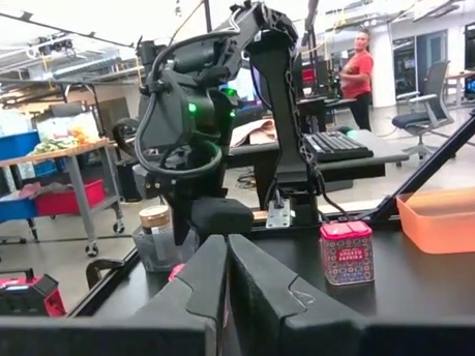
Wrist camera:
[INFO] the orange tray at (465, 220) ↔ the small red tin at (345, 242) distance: 198 millimeters.
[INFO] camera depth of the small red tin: 483 millimeters.
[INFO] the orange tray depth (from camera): 505 millimeters.
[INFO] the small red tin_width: 68 millimeters.
